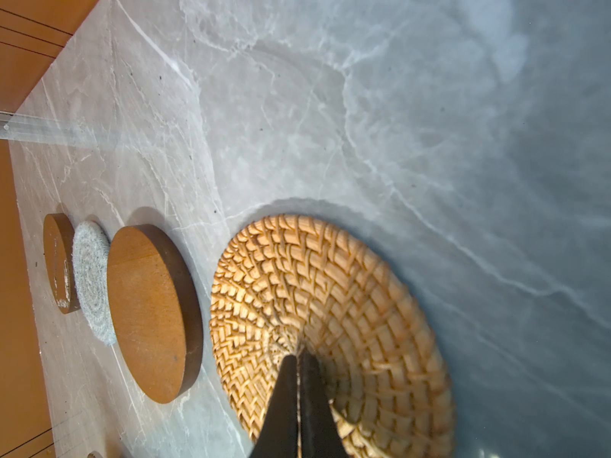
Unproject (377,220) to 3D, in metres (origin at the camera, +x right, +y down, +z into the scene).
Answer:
(0.022, -0.003, 0.080)

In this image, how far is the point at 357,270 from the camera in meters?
0.080

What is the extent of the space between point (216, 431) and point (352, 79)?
182 millimetres

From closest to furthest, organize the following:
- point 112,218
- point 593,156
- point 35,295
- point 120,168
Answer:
point 593,156
point 120,168
point 112,218
point 35,295

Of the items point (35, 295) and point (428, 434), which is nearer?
point (428, 434)

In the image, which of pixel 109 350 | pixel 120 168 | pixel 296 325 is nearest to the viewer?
pixel 296 325

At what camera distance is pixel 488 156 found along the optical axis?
6.3 centimetres

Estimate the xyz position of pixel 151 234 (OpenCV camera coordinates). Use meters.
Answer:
(-0.093, 0.003, 0.154)

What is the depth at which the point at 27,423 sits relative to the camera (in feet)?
1.821

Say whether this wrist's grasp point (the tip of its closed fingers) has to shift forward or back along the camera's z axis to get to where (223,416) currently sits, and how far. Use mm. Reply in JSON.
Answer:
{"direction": "forward", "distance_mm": 50}

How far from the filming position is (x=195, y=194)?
136 mm

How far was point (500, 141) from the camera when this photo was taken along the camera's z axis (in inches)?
2.40

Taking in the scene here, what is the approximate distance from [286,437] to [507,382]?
0.056 m

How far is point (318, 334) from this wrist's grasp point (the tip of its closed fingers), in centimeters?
1.5

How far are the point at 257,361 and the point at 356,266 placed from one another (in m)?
0.065

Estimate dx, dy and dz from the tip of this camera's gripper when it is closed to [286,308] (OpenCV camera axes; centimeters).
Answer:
(-0.5, -1.9, 0.4)

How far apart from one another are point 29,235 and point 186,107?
1.706ft

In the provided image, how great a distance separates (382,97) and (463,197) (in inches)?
1.38

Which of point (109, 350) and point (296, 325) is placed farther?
point (109, 350)

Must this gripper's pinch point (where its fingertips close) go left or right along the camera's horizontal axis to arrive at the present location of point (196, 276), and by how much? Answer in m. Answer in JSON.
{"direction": "left", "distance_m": 0.059}

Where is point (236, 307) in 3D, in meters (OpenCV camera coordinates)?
(-0.032, 0.033, 0.118)

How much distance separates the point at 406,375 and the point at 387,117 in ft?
0.229

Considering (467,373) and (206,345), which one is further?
(206,345)

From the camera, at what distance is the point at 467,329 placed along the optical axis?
0.069 metres

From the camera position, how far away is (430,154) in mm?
70

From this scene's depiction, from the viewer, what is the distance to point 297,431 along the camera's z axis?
0.066m

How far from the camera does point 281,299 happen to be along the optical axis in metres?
0.101
